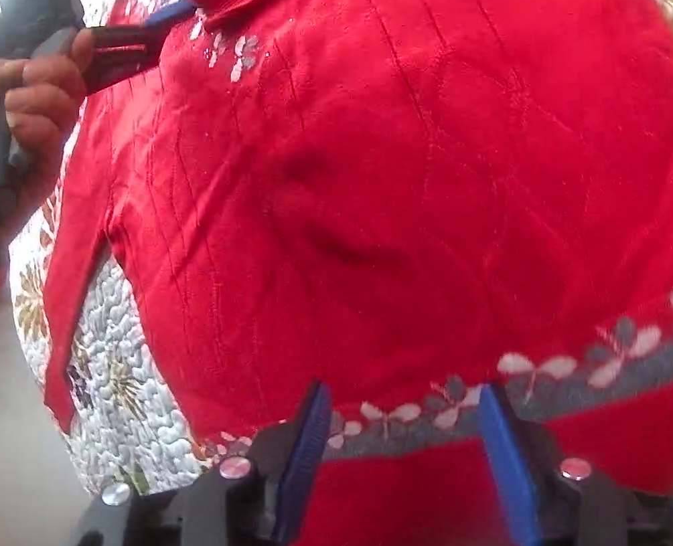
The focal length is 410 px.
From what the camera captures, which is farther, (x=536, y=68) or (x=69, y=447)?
(x=69, y=447)

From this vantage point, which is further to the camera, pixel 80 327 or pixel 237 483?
pixel 80 327

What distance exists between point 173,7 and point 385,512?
37.7 centimetres

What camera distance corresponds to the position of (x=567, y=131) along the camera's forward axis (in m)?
0.133

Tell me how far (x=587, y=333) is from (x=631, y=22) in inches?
5.20

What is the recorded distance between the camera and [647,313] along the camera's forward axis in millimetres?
122

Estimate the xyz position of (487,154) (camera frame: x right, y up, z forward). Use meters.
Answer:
(0.059, 0.048, 0.152)

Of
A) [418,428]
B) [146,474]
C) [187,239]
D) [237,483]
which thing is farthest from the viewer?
[146,474]

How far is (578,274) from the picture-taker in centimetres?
13.8

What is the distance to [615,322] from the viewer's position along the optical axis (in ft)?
0.429

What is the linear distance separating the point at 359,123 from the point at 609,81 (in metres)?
0.112

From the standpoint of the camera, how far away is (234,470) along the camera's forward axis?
7.6 centimetres

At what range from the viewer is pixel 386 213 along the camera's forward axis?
7.13 inches

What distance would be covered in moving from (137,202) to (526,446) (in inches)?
12.91

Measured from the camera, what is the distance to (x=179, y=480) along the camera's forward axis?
375 mm

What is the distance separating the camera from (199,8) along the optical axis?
0.244m

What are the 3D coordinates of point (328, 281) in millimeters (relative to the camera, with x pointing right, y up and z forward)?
(-4, -4, 206)

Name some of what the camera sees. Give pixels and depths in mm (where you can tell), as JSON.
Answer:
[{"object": "unfolded sleeve", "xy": [74, 322], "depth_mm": 432}, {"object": "red sweater", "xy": [436, 174], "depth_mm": 166}, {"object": "patterned hem band", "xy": [637, 362]}]
